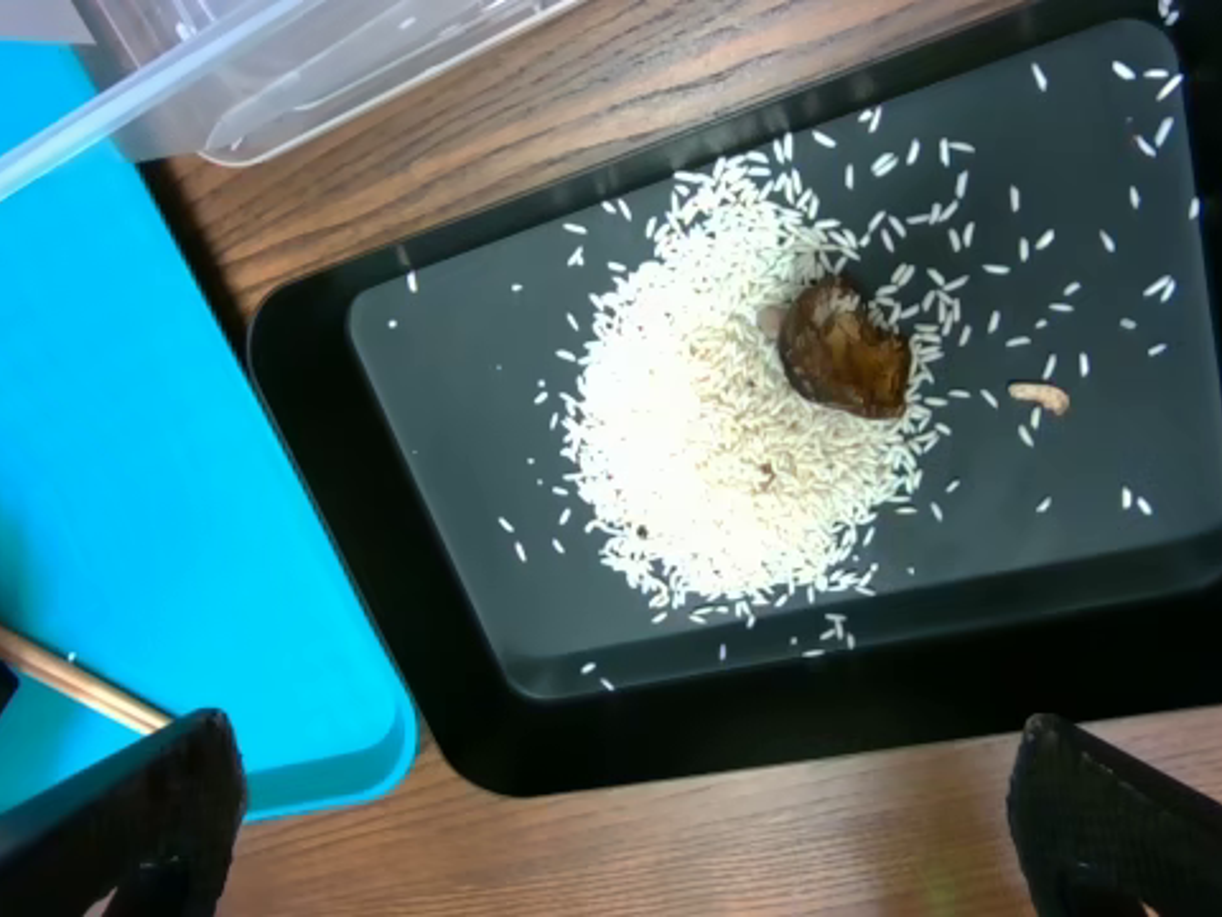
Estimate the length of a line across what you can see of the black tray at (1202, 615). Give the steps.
True span ≈ 19.3 cm
Edge pixels: (772, 106), (859, 750)
Apparent span = sqrt((859 - 772)^2 + (750 - 106)^2) = 650 px
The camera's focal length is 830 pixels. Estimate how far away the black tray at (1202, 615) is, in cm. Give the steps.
Depth = focal length * true span / apparent span = 830 * 19.3 / 650 = 24.6 cm
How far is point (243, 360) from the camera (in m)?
0.29
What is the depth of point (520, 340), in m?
0.26
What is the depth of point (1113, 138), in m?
0.21
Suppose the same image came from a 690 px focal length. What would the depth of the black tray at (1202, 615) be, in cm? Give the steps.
Depth = focal length * true span / apparent span = 690 * 19.3 / 650 = 20.5 cm
